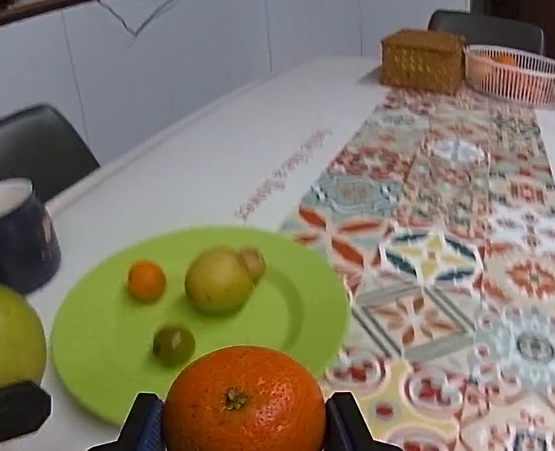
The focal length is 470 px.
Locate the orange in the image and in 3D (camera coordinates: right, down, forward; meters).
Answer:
(245, 422), at (-0.007, 0.044, 0.100)

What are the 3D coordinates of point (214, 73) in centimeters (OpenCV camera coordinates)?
(-22.7, -56.9, 169.1)

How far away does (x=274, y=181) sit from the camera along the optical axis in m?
0.555

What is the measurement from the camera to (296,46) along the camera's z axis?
2043mm

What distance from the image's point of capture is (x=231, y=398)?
104 mm

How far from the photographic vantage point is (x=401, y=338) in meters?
0.328

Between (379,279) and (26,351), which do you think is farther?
(379,279)

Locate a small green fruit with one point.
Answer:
[174, 343]

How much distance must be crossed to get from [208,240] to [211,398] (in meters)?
0.318

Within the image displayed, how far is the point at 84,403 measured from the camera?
26.0 cm

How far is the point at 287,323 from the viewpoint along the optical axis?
338 millimetres

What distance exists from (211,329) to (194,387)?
0.233 metres

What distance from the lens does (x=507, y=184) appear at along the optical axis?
0.541 metres

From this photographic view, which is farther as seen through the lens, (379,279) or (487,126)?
(487,126)

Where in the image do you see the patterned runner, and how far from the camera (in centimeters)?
[467,288], 37.4 centimeters

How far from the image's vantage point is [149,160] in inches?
25.13

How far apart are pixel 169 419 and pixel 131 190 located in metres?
0.489

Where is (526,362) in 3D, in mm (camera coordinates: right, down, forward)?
(183, 94, 299)

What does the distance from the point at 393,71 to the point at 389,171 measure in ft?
1.403

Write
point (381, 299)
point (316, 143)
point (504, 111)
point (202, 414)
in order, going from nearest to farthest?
point (202, 414)
point (381, 299)
point (316, 143)
point (504, 111)
